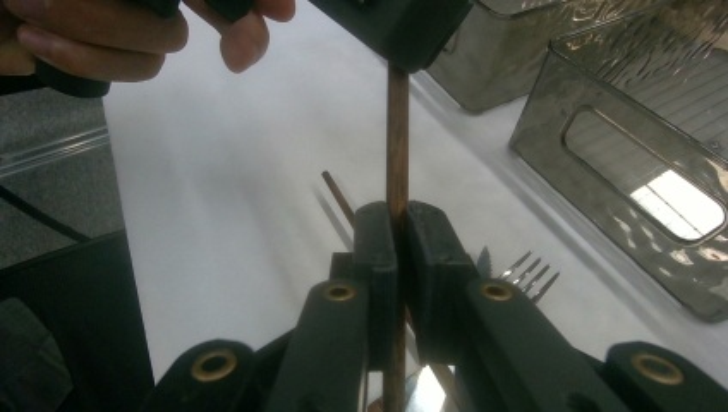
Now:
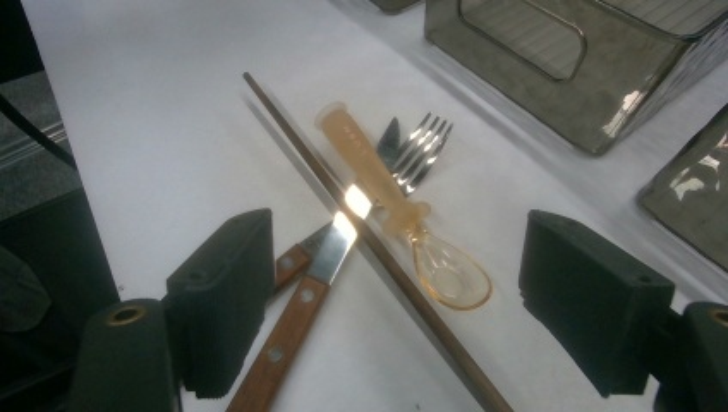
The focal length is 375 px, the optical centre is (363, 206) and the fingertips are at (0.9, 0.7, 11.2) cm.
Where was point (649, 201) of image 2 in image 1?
out of view
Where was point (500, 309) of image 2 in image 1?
out of view
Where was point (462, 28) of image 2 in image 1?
[562, 154]
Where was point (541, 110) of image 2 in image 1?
[643, 255]
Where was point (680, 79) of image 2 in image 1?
out of view
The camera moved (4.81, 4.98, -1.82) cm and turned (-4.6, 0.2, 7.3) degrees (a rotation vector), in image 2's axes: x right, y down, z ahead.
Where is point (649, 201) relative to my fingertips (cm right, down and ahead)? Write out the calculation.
Same point in image 1: out of view, so can't triangulate
Depth by eye ~ 18.6 cm
Right of the camera ~ 14.4 cm
Down from the camera ~ -0.2 cm
Offset = (right, down, depth) - fingertips = (14.4, -0.2, 18.6) - (0.9, 0.7, 11.2) = (13.5, -0.9, 7.4) cm
Between the fingers? no
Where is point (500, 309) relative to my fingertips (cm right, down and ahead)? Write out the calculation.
Same point in image 1: out of view, so can't triangulate
Depth by eye ~ 17.0 cm
Right of the camera = (x - centre x) * depth / focal length = (500 - 363) * 17.0 / 375 = 6.2 cm
Down from the camera = (y - centre y) * depth / focal length = (309 - 206) * 17.0 / 375 = 4.7 cm
Offset = (right, down, depth) - fingertips = (6.2, 4.7, 17.0) - (0.9, 0.7, 11.2) = (5.3, 4.0, 5.8) cm
Between the fingers? no
